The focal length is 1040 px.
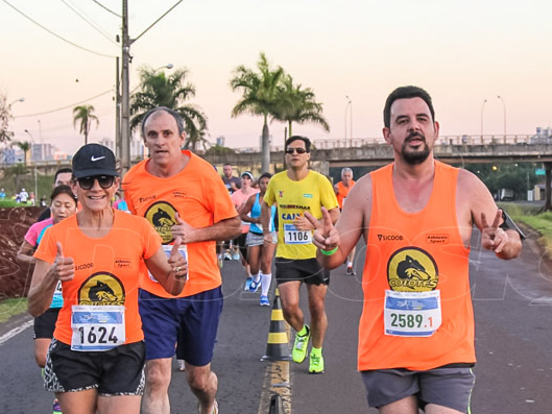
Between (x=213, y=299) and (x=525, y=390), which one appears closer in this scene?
(x=213, y=299)

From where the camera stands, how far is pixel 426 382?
5.04m

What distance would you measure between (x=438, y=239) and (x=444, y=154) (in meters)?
75.1

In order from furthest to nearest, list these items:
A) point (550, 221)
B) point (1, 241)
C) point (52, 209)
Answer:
point (550, 221) → point (1, 241) → point (52, 209)

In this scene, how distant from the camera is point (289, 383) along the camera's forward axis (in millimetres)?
9831

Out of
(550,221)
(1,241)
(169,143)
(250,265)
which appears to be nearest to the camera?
(169,143)

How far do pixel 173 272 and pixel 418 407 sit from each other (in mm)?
1505

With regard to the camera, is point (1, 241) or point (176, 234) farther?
point (1, 241)

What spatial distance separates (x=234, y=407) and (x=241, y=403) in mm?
185

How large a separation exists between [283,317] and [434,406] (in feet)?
23.0

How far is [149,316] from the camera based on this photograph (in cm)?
647

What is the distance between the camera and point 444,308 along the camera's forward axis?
505cm

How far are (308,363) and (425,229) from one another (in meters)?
5.97

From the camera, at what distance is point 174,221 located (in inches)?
265

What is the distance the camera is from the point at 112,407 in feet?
17.2

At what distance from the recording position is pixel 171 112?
690cm

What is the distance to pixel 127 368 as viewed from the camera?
5.31 meters

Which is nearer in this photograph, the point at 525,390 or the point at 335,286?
the point at 525,390

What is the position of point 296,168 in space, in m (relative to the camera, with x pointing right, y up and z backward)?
(0.22, 0.41, -10.95)

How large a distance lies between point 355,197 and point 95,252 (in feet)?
4.47

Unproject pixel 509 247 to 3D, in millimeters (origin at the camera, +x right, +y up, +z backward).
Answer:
(1140, -198, -5019)

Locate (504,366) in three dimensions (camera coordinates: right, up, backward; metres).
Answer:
(2.37, -1.66, -10.66)

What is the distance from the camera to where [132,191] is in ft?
22.5
